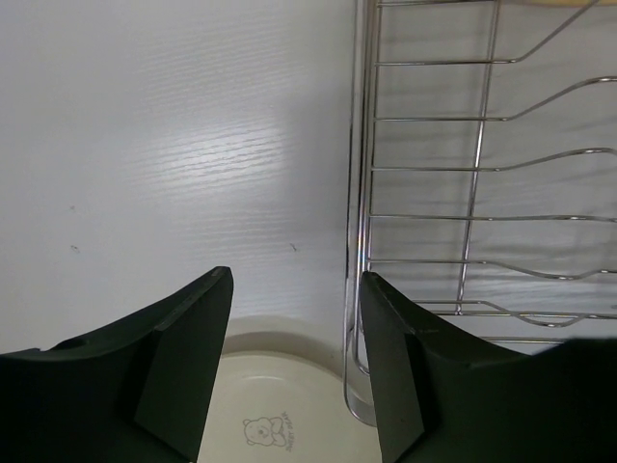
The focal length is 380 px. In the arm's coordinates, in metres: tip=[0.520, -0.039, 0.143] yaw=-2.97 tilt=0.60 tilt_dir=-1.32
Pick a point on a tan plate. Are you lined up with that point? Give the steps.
Tan plate: at (277, 410)
Going straight down, the gripper lands at: (310, 209)
Gap right in the picture ~ -0.027 m
Gap up in the picture ~ -0.181 m
Picture right, in the arm's axes = (cos(yaw), sin(yaw)) = (cos(-2.97), sin(-2.97)) = (-0.985, -0.171)
Picture up, in the arm's axes = (-sin(yaw), cos(yaw)) = (0.171, -0.985)
Move = gap right * picture right + gap up * picture up = -0.027 * (-0.985, -0.171) + (-0.181) * (0.171, -0.985) = (-0.004, 0.183) m
Goal = tip + move = (0.520, -0.039) + (-0.004, 0.183) = (0.516, 0.144) m
Length of the move = sqrt((-0.004)**2 + 0.183**2) = 0.183 m
Lined up (within 0.02 m)? 0.183 >= 0.02, so no
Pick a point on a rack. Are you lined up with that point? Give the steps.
Rack: at (469, 313)
Going straight down, the gripper lands at: (310, 209)
Gap right in the picture ~ 0.122 m
Gap up in the picture ~ -0.077 m
Picture right, in the arm's axes = (cos(yaw), sin(yaw)) = (cos(-2.97), sin(-2.97)) = (-0.985, -0.171)
Picture up, in the arm's axes = (-sin(yaw), cos(yaw)) = (0.171, -0.985)
Move = gap right * picture right + gap up * picture up = 0.122 * (-0.985, -0.171) + (-0.077) * (0.171, -0.985) = (-0.133, 0.055) m
Goal = tip + move = (0.520, -0.039) + (-0.133, 0.055) = (0.387, 0.016) m
Length of the move = sqrt((-0.133)**2 + 0.055**2) = 0.144 m
Lined up (within 0.02 m)? 0.144 >= 0.02, so no
